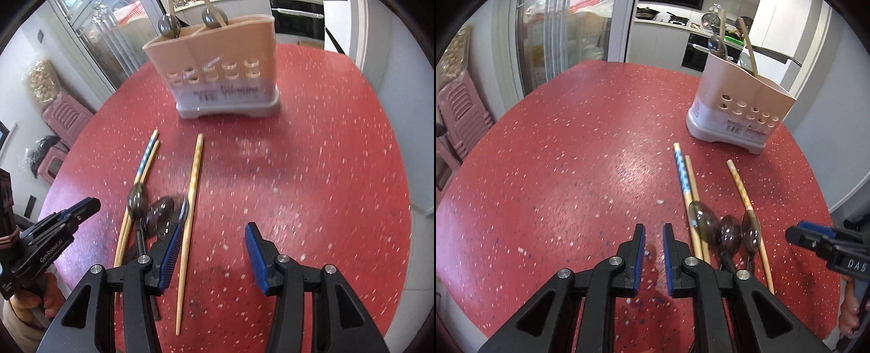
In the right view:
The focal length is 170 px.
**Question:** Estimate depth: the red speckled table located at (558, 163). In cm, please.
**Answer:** 18.5

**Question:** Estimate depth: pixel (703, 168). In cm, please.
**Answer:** 22.1

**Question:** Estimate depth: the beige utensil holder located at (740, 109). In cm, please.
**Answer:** 20.2

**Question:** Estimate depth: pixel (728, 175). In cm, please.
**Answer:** 22.3

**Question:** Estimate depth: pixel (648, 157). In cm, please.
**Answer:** 21.4

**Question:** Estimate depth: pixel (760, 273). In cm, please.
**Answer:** 14.5

